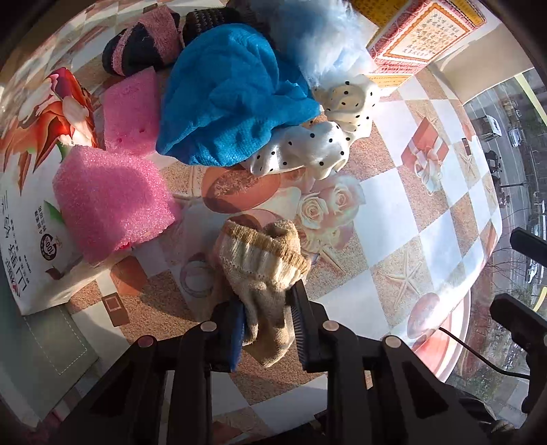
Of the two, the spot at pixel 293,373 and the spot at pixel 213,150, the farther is the spot at pixel 293,373.
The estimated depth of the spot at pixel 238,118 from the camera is 7 cm.
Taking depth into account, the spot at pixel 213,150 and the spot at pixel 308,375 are 16 cm apart.
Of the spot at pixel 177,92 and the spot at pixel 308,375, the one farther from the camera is the spot at pixel 308,375.
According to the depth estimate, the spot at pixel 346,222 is 14 cm from the camera.
